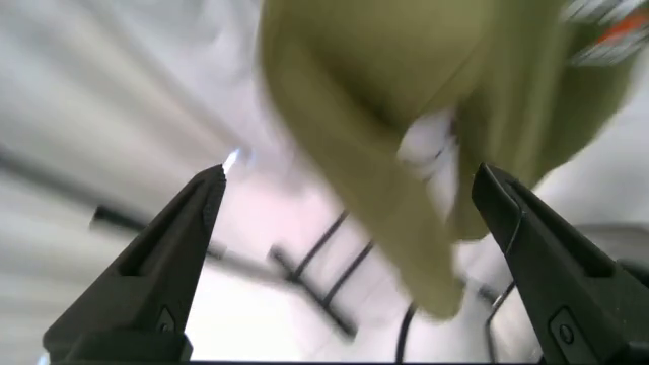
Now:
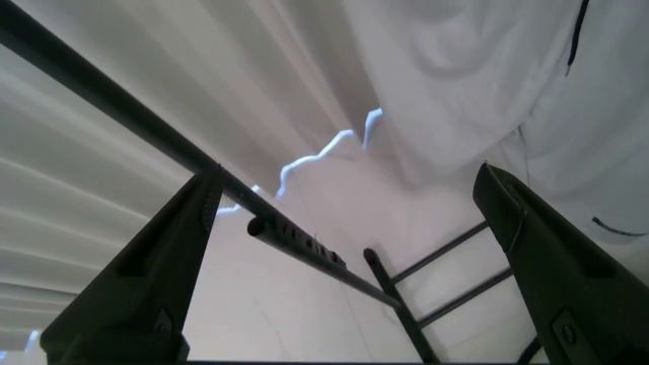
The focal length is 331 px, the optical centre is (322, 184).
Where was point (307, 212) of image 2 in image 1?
[215, 235]
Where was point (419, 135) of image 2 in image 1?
[250, 127]
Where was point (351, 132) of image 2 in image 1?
[238, 153]
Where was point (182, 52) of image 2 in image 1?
[41, 111]
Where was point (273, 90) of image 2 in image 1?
[148, 130]
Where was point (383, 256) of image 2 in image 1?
[288, 250]
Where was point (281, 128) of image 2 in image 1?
[169, 164]
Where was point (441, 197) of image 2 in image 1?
[323, 186]
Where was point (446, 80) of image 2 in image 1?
[241, 77]
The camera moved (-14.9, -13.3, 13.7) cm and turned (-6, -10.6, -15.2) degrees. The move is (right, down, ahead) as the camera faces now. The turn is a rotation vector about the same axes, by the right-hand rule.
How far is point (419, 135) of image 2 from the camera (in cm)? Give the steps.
Same point in image 1: (250, 127)
Lens distortion: small
Without the rotation = (250, 127) rotated by (6, 10.6, 15.2) degrees = (333, 83)
Parallax in x = 333 - 419 = -86 px
Pixels from centre = 333 - 322 = 11 px
Depth = (focal length * move right - pixels from centre * move ahead) / parallax = (331 * (-14.9) - 11 * 13.7) / (-86) = (-4931.9 - 150.7) / (-86) = -5082.6 / (-86) = 59.1 cm
